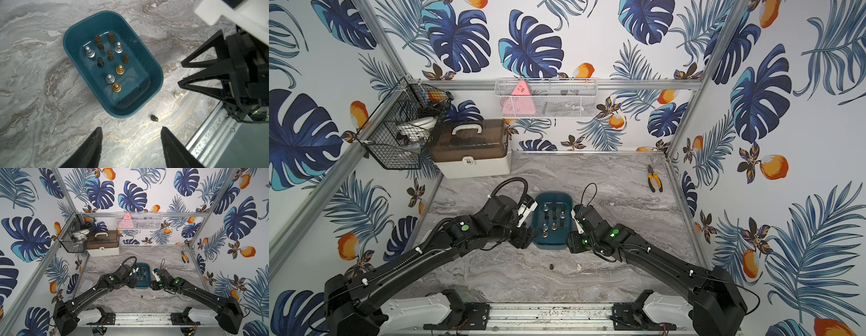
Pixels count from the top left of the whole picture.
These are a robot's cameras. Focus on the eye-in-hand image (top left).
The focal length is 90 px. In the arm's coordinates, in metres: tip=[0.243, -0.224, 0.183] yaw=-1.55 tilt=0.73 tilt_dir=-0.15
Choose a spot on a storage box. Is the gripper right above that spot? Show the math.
Storage box: at (131, 113)
Going straight down, the gripper lands at: (124, 118)
Offset right in the picture ≈ 0.013 m
Offset up in the picture ≈ 0.009 m
Picture right, in the arm's axes = (cos(yaw), sin(yaw)) = (cos(-1.55), sin(-1.55)) = (0.021, -1.000)
Picture up, in the arm's axes = (-sin(yaw), cos(yaw)) = (1.000, 0.021)
Move = offset right * picture right + offset up * picture up = 0.013 * (0.021, -1.000) + 0.009 * (1.000, 0.021) = (0.009, -0.013) m
Goal = tip + move = (0.243, -0.224) + (0.009, -0.013) = (0.252, -0.237) m
Length of the move = sqrt(0.009^2 + (-0.013)^2) = 0.016 m
Lined up (within 0.02 m)? 0.016 < 0.02, so yes
